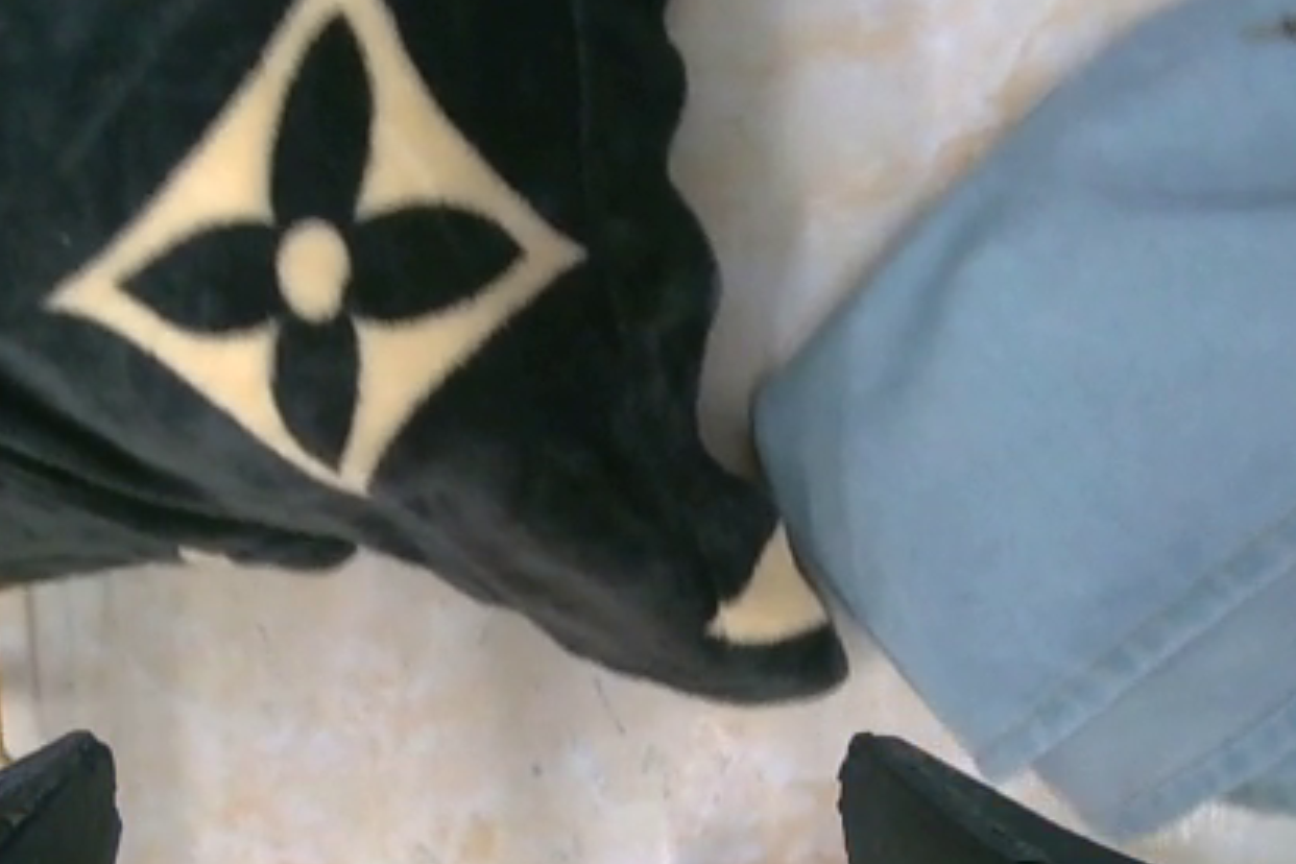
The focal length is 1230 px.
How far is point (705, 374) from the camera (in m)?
0.454
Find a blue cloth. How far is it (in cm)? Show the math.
Position in the image: (1147, 455)
Edge pixels: (1137, 29), (1137, 831)
Span in the image = 831 − 29 = 802 px
True span ≈ 25.0 cm
Depth = focal length × true span / span in the image = 1230 × 25.0 / 802 = 38.3 cm
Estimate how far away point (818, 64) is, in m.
0.439
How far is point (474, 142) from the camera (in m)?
0.315
